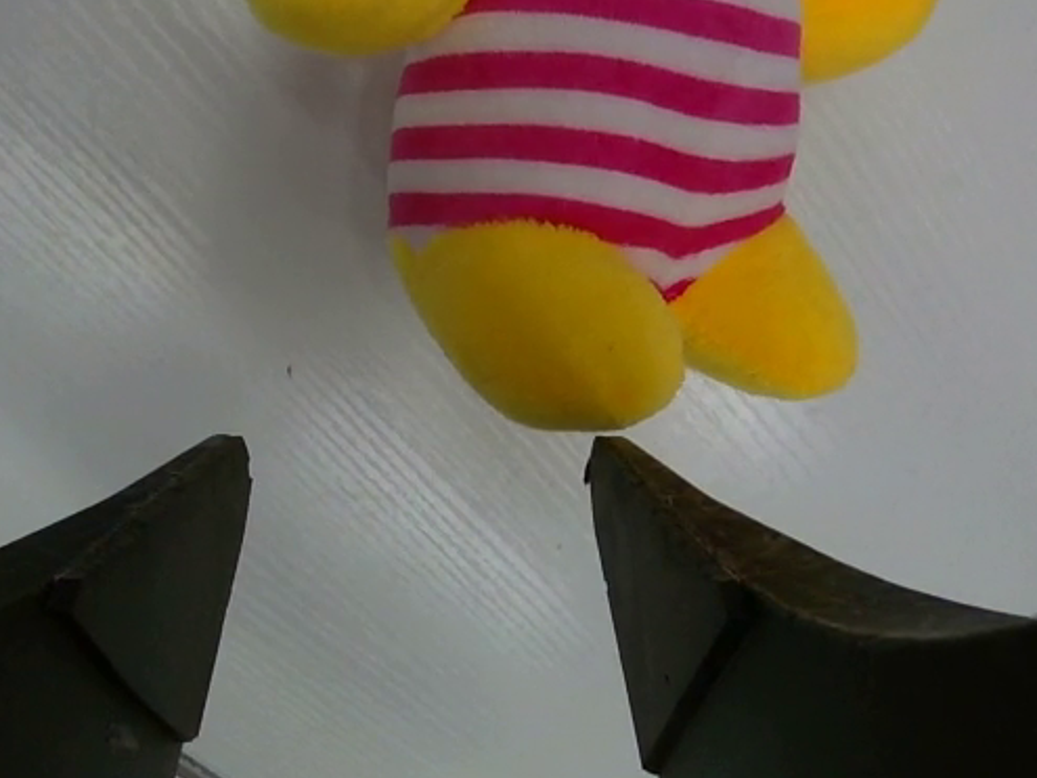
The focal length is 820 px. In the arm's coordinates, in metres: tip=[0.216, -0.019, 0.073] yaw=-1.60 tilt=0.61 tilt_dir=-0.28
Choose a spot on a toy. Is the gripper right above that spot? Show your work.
Toy: pixel (614, 15)
Where the gripper would land: (383, 351)
Offset right in the image: about 0.033 m
Offset up in the image: about 0.073 m
Image right, in the arm's axes = (cos(yaw), sin(yaw)) = (cos(-1.60), sin(-1.60)) = (-0.029, -1.000)
Image up, in the arm's axes = (-sin(yaw), cos(yaw)) = (1.000, -0.029)
Move = offset right * image right + offset up * image up = 0.033 * (-0.029, -1.000) + 0.073 * (1.000, -0.029) = (0.072, -0.035) m
Goal = tip + move = (0.216, -0.019) + (0.072, -0.035) = (0.288, -0.054) m
Length of the move = sqrt(0.072^2 + (-0.035)^2) = 0.080 m
Lined up (within 0.02 m)? 0.080 >= 0.02, so no
